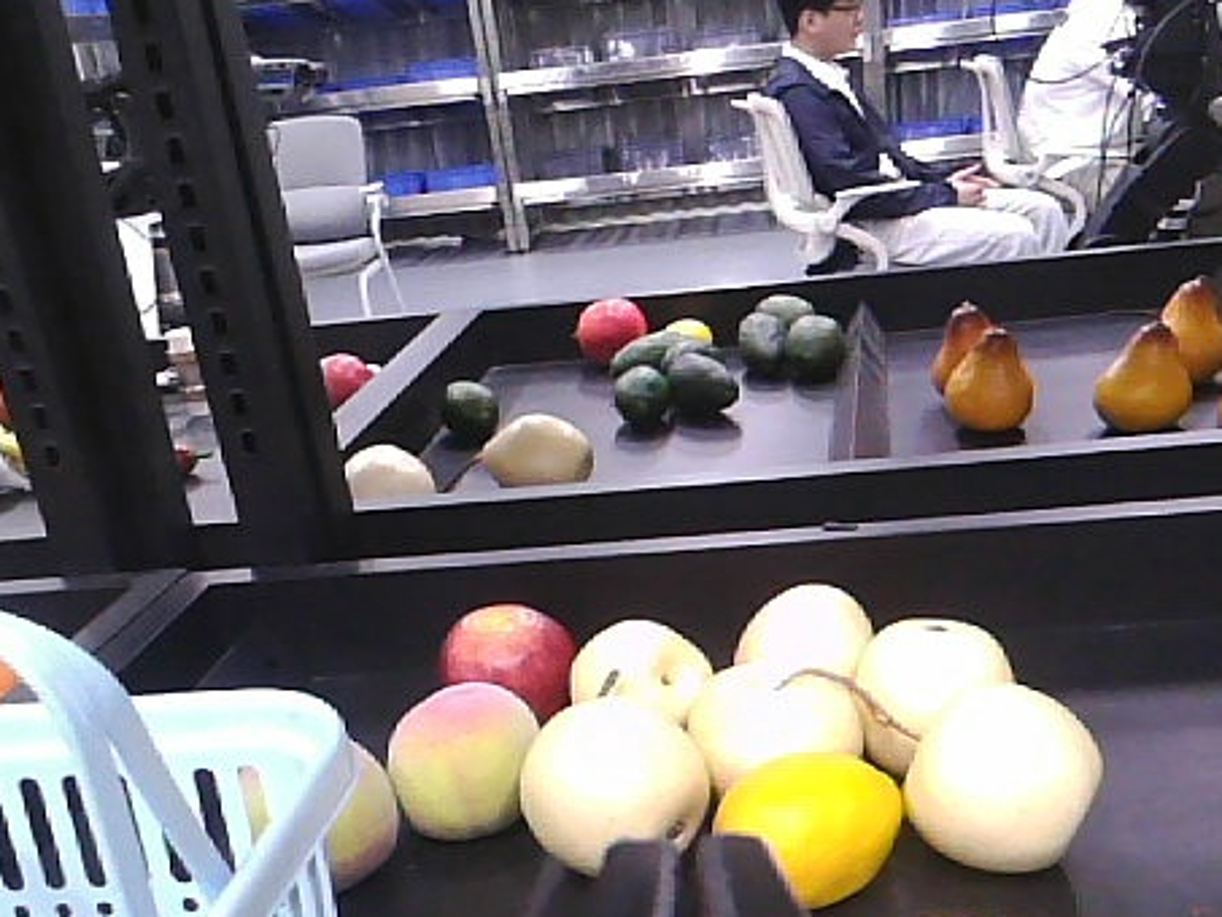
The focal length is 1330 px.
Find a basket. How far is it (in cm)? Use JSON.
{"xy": [122, 899], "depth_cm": 33.0}
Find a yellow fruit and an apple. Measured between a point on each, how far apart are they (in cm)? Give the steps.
Yellow fruit: pixel (829, 813), depth ≈ 55.5 cm
Apple: pixel (613, 772), depth ≈ 58.0 cm
Difference in the image plane ≈ 9.2 cm
Depth difference = 58.0 - 55.5 = 2.5 cm
Distance = √(difference in the image plane² + depth difference²) = √(9.2² + 2.5²) = 9.5 cm
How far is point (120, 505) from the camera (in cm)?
88.5
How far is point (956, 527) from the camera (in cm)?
78.4
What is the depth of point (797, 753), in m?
0.59
